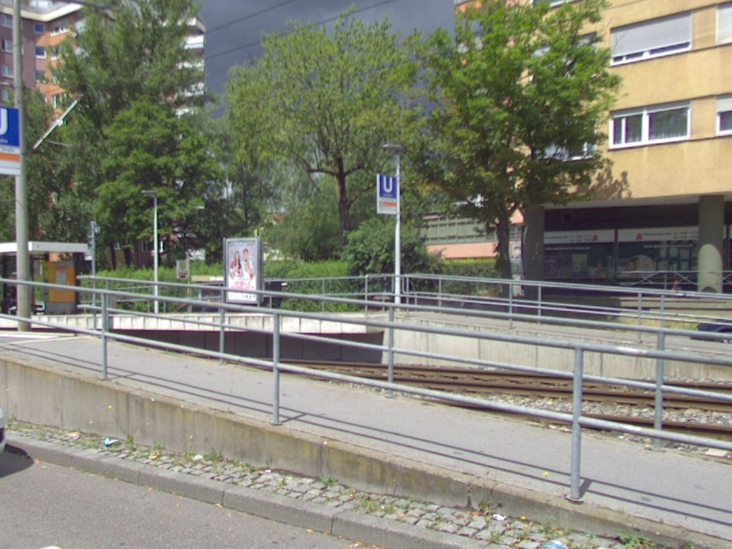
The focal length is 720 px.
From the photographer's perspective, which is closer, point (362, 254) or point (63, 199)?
point (362, 254)

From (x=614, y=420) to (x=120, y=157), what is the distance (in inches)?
1999

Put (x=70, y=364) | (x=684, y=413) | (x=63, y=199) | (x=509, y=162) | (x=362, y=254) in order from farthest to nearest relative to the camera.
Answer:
(x=63, y=199)
(x=362, y=254)
(x=509, y=162)
(x=684, y=413)
(x=70, y=364)

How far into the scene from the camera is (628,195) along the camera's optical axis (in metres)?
26.1

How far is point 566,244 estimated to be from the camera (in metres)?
30.7

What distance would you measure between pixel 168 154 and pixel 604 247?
31.8m

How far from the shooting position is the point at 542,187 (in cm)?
2519

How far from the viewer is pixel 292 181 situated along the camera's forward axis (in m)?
50.5

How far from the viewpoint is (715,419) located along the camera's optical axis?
8654mm

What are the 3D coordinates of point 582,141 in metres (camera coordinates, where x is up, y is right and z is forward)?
(3.98, 6.52, 23.47)

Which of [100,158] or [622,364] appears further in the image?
[100,158]

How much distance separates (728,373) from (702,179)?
1368 cm

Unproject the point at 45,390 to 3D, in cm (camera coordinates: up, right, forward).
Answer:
(-123, -350, 750)

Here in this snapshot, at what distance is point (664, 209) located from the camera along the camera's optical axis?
29.0m

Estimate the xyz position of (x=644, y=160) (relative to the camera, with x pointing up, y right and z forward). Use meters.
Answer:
(3.66, 9.16, 25.75)

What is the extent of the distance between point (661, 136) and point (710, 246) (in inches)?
153

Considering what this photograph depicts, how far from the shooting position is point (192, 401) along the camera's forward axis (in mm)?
6318

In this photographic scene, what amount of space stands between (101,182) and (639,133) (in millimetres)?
43080

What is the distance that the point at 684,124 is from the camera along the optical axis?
2552 centimetres

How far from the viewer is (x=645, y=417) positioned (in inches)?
333

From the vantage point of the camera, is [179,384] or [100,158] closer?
[179,384]

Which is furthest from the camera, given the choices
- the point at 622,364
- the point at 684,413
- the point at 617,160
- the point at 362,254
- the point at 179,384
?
the point at 362,254

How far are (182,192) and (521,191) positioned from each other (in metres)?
30.3
